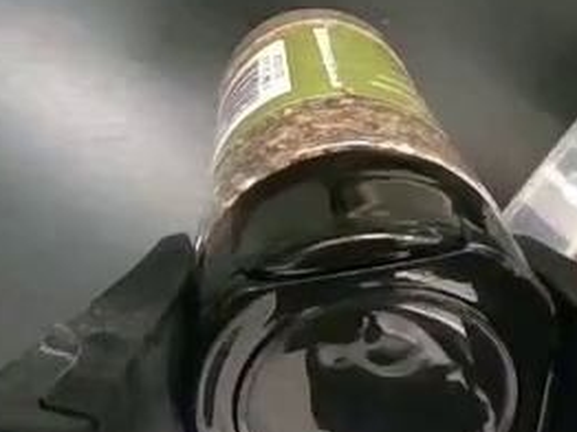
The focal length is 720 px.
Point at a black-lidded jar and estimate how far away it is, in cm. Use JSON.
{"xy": [377, 318], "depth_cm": 7.5}
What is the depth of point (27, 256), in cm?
26.0
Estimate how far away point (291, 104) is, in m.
0.109
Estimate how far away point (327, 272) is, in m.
0.074
